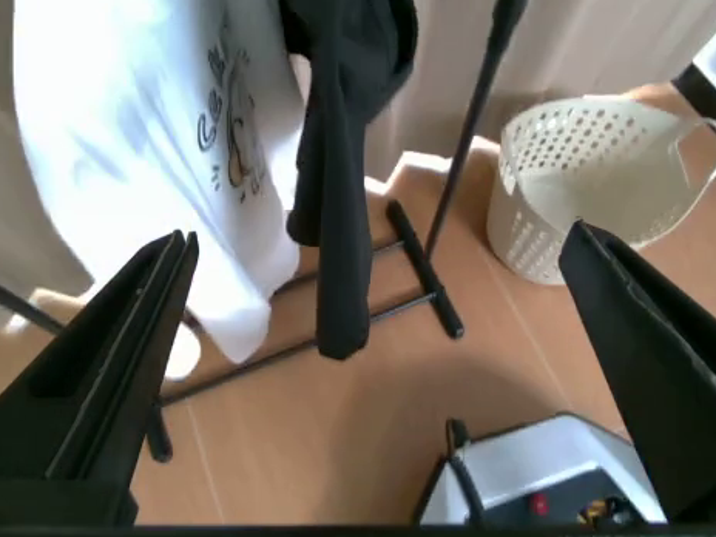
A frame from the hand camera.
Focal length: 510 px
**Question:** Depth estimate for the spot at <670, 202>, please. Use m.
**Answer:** 1.081 m

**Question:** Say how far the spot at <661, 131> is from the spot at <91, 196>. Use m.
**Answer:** 1.192 m

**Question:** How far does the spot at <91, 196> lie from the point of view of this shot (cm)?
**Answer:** 29.4 cm

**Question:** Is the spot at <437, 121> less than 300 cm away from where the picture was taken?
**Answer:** yes

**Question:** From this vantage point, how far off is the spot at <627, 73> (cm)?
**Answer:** 137.4 cm

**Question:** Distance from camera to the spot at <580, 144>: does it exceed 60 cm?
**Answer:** yes

